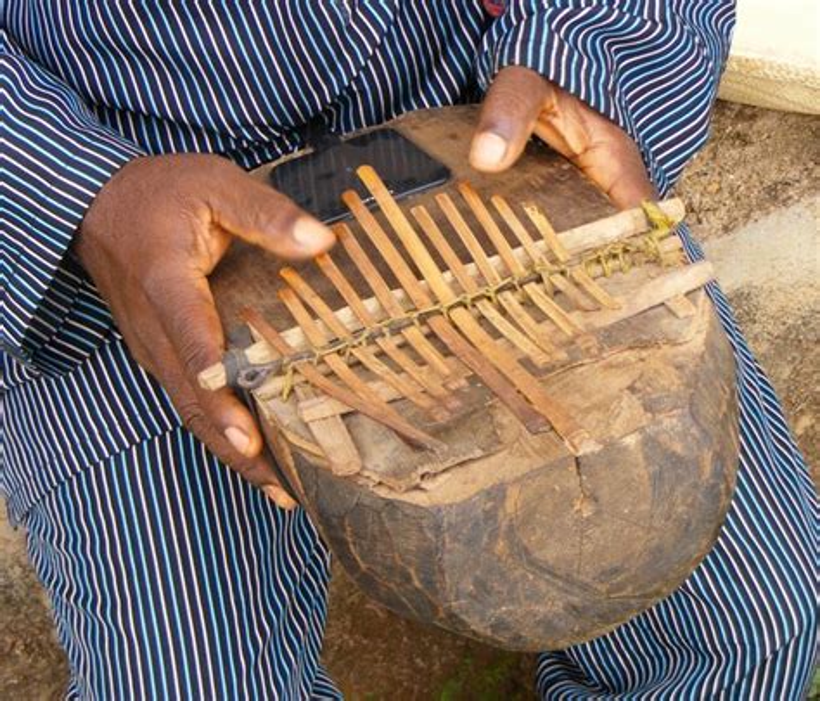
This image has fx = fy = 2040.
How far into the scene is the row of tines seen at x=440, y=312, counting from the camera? 0.937 m
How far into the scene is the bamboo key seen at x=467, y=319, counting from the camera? 0.928 m
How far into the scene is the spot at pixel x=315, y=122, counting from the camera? 1.115 m
